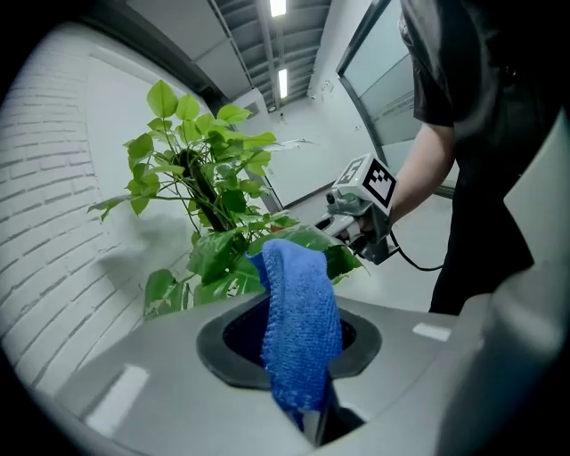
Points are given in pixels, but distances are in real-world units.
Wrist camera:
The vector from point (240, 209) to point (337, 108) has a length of 154.9 in.
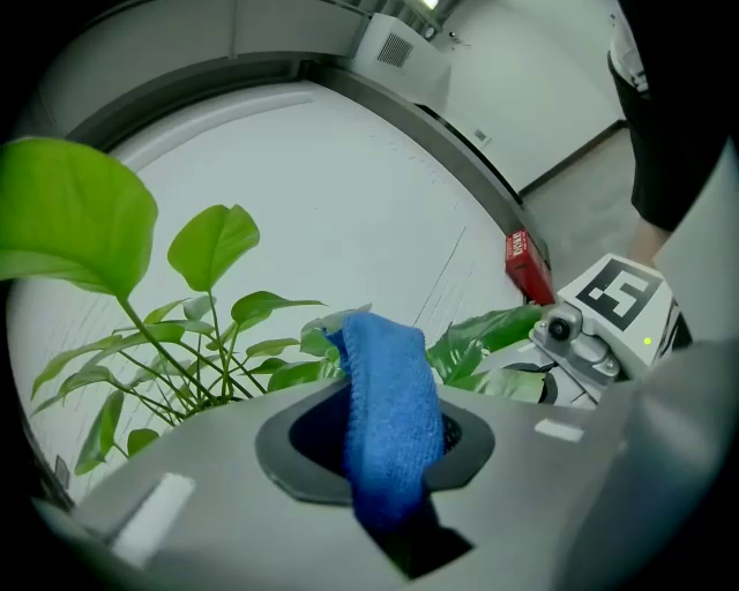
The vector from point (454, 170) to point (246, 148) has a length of 60.8 in.
